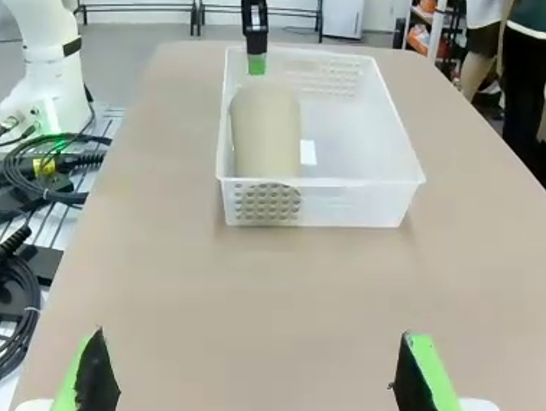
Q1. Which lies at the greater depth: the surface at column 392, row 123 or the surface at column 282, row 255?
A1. surface at column 392, row 123

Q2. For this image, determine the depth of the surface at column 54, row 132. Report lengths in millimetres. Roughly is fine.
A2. 923

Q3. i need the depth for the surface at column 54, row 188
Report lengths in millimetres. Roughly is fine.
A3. 801

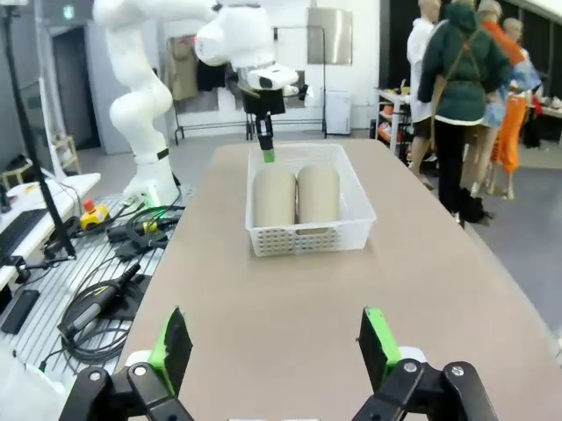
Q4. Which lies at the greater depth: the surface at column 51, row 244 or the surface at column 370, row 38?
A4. surface at column 370, row 38

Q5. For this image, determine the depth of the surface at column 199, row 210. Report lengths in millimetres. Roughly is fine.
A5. 691

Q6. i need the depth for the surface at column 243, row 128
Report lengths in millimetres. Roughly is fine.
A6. 3954

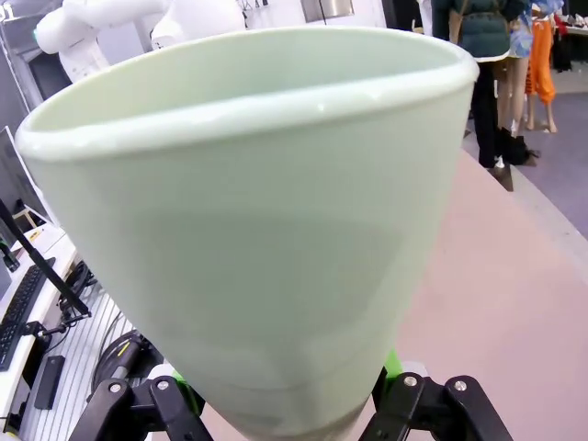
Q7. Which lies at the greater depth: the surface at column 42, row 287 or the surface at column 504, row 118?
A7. surface at column 504, row 118

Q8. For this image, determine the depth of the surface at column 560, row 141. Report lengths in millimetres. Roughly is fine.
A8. 1983

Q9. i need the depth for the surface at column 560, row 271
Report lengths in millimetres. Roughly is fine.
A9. 356

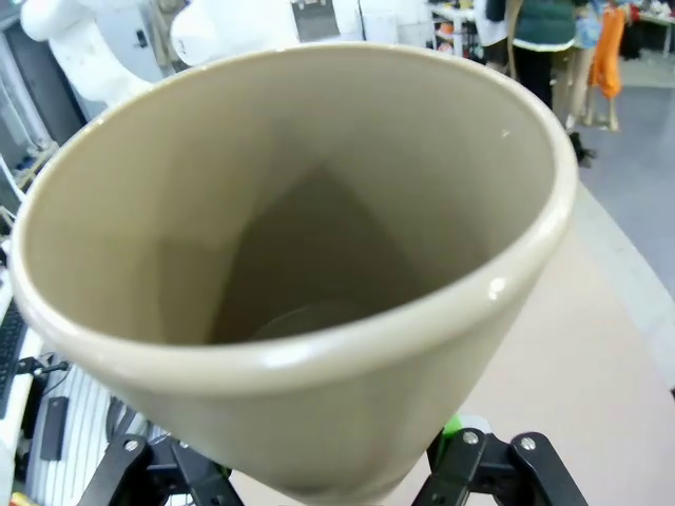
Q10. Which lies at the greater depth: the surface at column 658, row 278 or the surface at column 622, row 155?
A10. surface at column 622, row 155

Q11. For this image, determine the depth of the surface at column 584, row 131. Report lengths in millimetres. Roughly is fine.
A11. 2196

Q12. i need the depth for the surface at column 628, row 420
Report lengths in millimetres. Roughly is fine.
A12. 331

